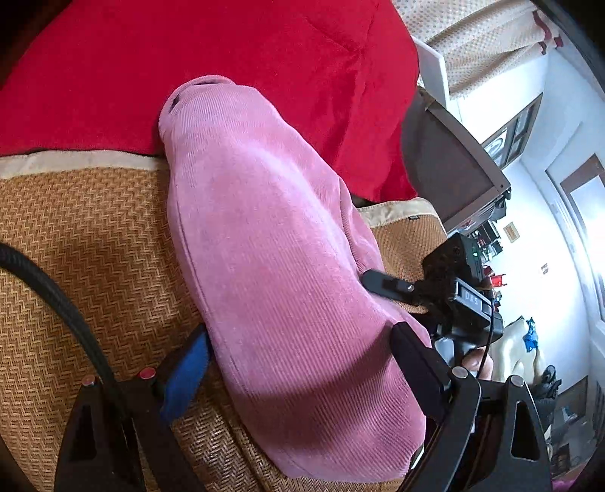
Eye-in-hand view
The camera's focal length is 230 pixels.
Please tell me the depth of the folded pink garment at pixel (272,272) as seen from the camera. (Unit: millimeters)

I'd say 109 mm.

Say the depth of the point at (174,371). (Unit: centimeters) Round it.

7 cm from the camera.

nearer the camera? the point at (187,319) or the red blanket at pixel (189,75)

That would be the point at (187,319).

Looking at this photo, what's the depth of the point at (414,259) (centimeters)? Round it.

I'd say 53 cm.

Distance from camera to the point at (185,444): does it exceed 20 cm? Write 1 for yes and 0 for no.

0

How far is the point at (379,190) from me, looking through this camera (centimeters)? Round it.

Estimated at 58 cm.

